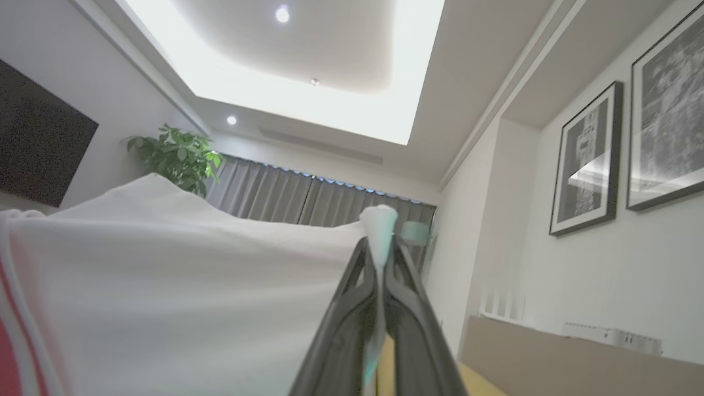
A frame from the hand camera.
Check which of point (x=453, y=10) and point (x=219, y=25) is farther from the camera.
Point (x=219, y=25) is the farther one.

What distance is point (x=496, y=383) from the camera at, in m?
1.13m.

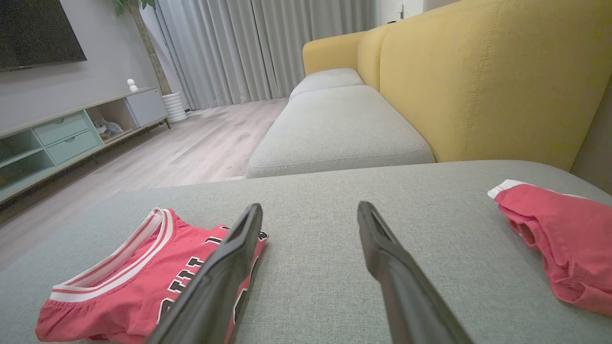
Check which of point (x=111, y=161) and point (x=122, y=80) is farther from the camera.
Point (x=122, y=80) is the farther one.

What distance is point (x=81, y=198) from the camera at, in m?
1.51m.

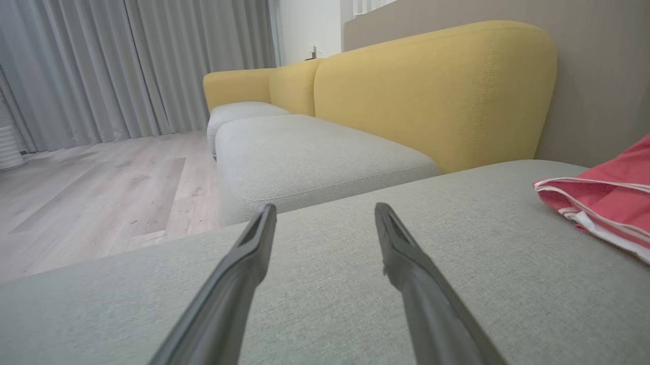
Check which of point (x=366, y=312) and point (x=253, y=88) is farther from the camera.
Point (x=253, y=88) is the farther one.

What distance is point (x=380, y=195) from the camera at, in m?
0.40m.

